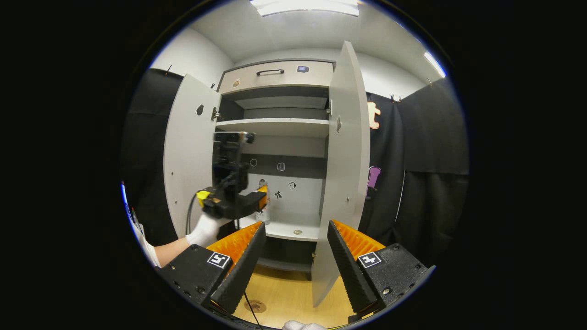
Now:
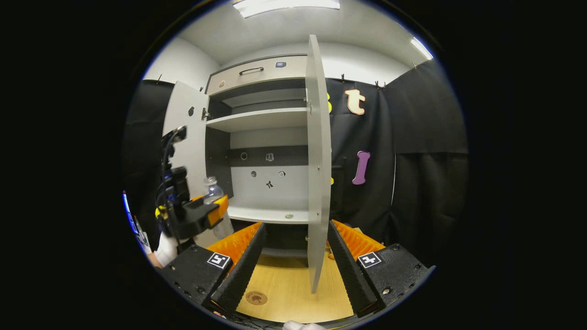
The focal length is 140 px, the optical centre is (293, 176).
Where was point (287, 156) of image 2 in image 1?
[299, 167]
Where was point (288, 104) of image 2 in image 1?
[306, 112]
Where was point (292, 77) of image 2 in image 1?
[314, 84]
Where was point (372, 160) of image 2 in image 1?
[382, 176]
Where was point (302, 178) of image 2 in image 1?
[313, 191]
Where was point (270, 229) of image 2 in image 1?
[273, 241]
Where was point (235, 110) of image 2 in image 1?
[247, 112]
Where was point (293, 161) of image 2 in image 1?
[306, 173]
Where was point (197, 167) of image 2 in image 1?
[203, 169]
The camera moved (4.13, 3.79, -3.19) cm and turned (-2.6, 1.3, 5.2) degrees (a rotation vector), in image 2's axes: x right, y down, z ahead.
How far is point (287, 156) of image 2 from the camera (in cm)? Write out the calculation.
Same point in image 1: (299, 167)
Lens distortion: small
Corrected for the turn = (299, 167) rotated by (2.6, -1.3, -5.2) degrees = (295, 160)
Shift in x = 295 - 287 = 8 px, too small to triangulate
Estimated depth ≈ 72.8 cm
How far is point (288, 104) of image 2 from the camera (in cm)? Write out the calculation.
Same point in image 1: (306, 112)
Lens distortion: too large to triangulate
Estimated depth ≈ 66.4 cm
